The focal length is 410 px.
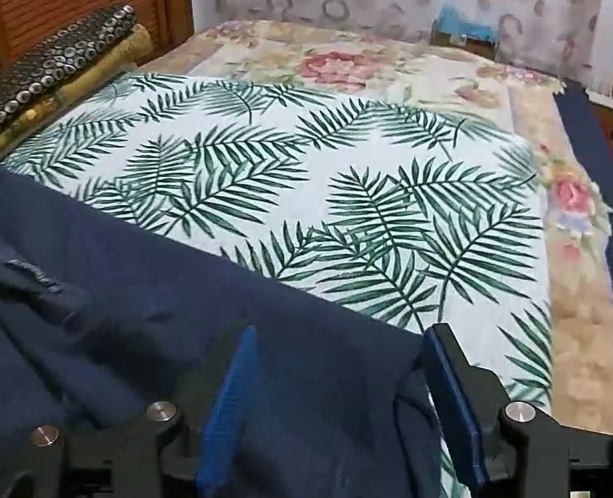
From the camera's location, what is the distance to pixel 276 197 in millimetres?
320

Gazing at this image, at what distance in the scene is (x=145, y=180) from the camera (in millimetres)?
345

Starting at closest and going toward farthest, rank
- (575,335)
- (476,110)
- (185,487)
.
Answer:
1. (185,487)
2. (575,335)
3. (476,110)

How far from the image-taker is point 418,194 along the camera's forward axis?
0.332m

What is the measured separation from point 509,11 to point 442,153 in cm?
188.3

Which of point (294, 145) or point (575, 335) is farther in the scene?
point (575, 335)

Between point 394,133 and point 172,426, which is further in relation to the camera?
point 394,133

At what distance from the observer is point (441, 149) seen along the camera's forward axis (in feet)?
1.242

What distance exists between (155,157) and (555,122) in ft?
3.737

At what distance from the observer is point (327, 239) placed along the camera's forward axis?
288mm

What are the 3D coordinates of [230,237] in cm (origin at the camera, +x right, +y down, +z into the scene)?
(-5.4, -0.8, 29.3)

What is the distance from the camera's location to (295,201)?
318 millimetres

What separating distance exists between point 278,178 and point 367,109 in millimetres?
150

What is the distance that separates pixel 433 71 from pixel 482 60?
0.266 meters

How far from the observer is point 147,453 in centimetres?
6.6

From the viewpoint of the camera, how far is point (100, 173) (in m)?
0.358

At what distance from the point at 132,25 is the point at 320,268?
49.3cm

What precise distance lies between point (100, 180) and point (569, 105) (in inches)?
54.06

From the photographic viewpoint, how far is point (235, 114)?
419mm

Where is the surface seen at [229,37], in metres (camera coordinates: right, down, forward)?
(-0.304, -0.786, 1.420)

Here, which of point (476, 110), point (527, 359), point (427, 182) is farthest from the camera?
point (476, 110)

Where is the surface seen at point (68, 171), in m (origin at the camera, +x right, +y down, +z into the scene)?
(-0.238, -0.073, 0.364)

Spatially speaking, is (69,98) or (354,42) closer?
(69,98)
